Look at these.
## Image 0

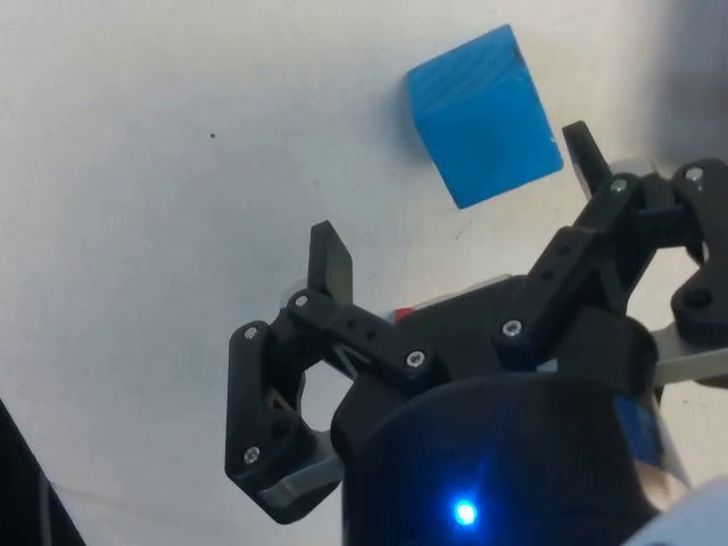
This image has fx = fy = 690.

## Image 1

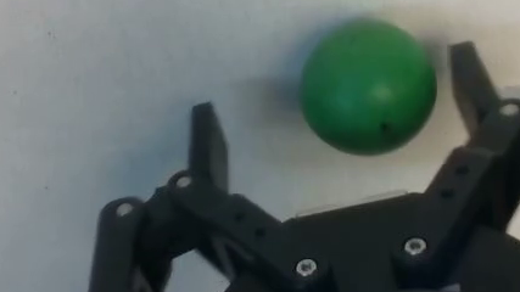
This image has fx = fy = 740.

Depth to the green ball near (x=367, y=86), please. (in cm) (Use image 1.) ~22.3 cm.
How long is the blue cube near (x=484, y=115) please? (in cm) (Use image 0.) ~6.7 cm.
